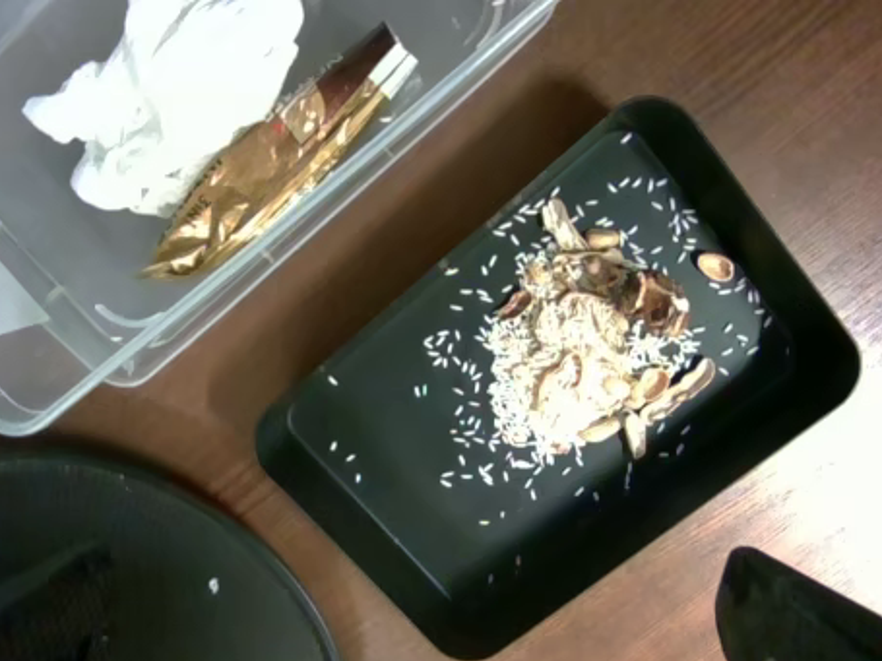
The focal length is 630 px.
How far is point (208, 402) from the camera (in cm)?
37.1
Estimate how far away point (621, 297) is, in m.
0.338
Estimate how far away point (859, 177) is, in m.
0.330
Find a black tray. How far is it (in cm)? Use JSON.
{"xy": [479, 553], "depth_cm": 38.2}
